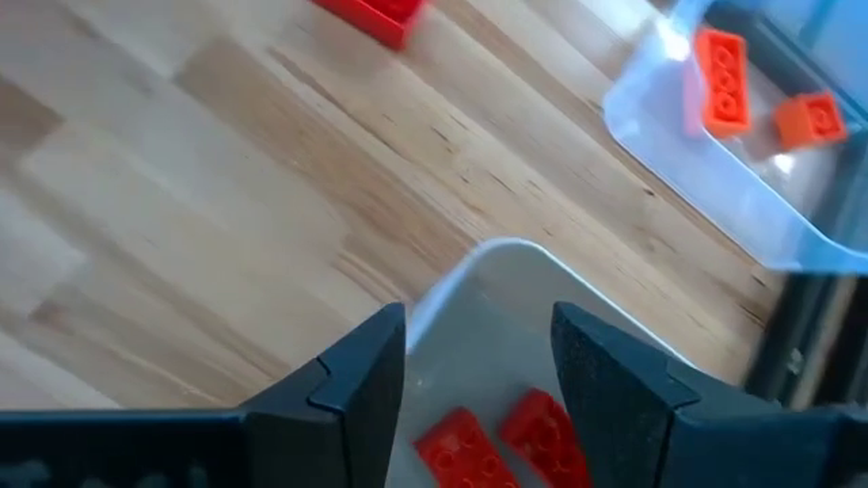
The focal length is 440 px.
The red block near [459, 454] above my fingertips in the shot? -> No.
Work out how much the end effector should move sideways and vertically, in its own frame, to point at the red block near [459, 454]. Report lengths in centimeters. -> Go 0.2 centimeters left and 12.0 centimeters down.
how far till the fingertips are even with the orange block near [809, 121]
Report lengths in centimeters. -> About 20.9 centimeters along the axis.
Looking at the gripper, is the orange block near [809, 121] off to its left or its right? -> Right, as far as I can tell.
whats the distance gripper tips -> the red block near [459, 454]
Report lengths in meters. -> Around 0.140 meters, I'd say.
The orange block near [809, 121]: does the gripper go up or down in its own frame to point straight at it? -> It's up.
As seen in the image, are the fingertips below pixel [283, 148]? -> Yes.
